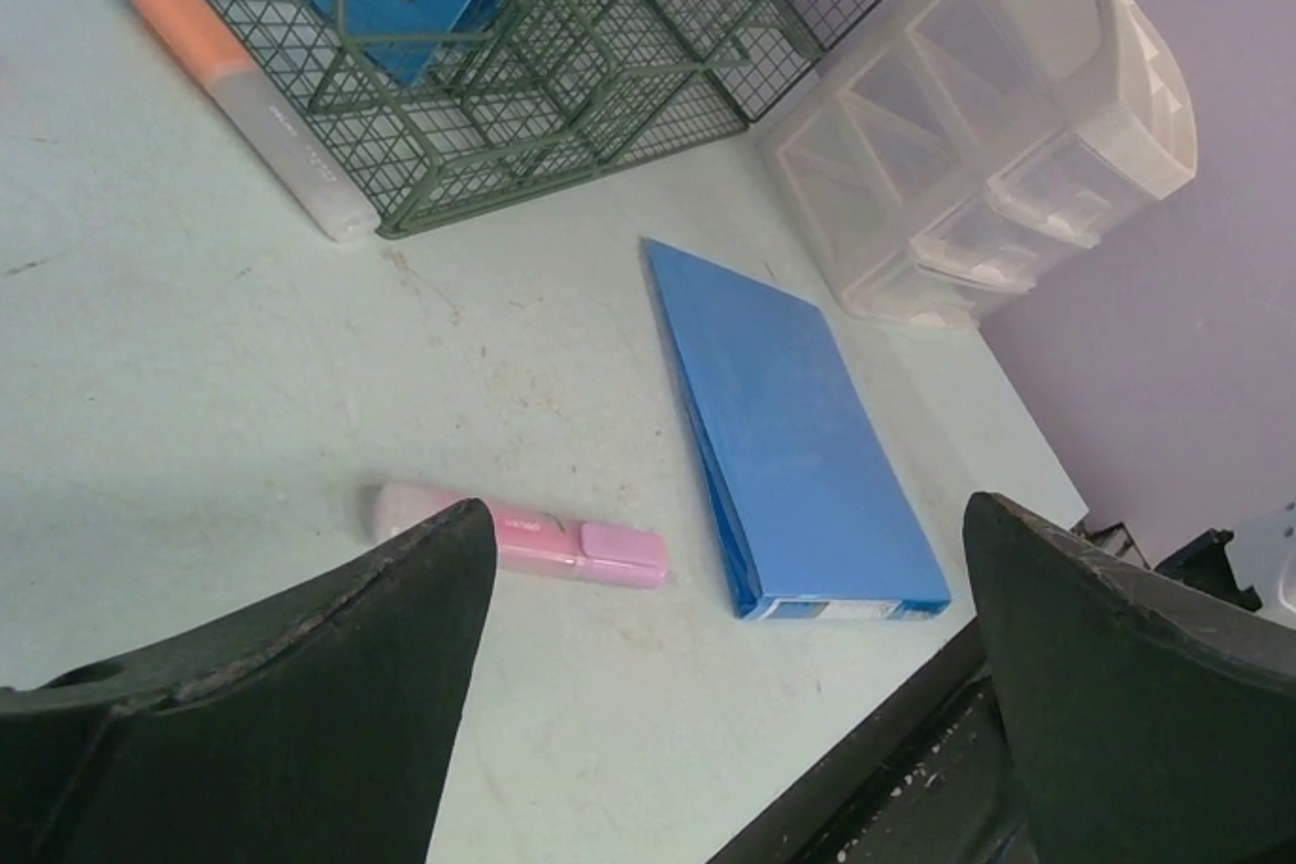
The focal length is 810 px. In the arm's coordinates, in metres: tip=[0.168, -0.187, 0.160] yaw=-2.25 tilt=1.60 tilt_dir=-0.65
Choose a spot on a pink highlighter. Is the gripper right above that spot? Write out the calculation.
Pink highlighter: at (589, 551)
Spot straight below the gripper: (371, 746)
Gap right in the image ~ 0.054 m
Gap up in the image ~ 0.082 m
Image right, in the arm's axes = (cos(yaw), sin(yaw)) = (cos(-2.25), sin(-2.25)) = (-0.628, -0.778)
Image up, in the arm's axes = (-sin(yaw), cos(yaw)) = (0.778, -0.628)
Move = gap right * image right + gap up * image up = 0.054 * (-0.628, -0.778) + 0.082 * (0.778, -0.628) = (0.030, -0.094) m
New position = tip + move = (0.168, -0.187) + (0.030, -0.094) = (0.198, -0.281) m
Distance to move = sqrt(0.030**2 + (-0.094)**2) = 0.099 m
Lined up (within 0.02 m)? 0.099 >= 0.02, so no
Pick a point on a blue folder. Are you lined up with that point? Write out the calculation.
Blue folder: at (829, 557)
Spot straight below the gripper: (371, 746)
Gap right in the image ~ 0.192 m
Gap up in the image ~ 0.136 m
Image right, in the arm's axes = (cos(yaw), sin(yaw)) = (cos(-2.25), sin(-2.25)) = (-0.628, -0.778)
Image up, in the arm's axes = (-sin(yaw), cos(yaw)) = (0.778, -0.628)
Move = gap right * image right + gap up * image up = 0.192 * (-0.628, -0.778) + 0.136 * (0.778, -0.628) = (-0.015, -0.235) m
New position = tip + move = (0.168, -0.187) + (-0.015, -0.235) = (0.153, -0.422) m
Distance to move = sqrt((-0.015)**2 + (-0.235)**2) = 0.235 m
Lined up (within 0.02 m)? 0.235 >= 0.02, so no
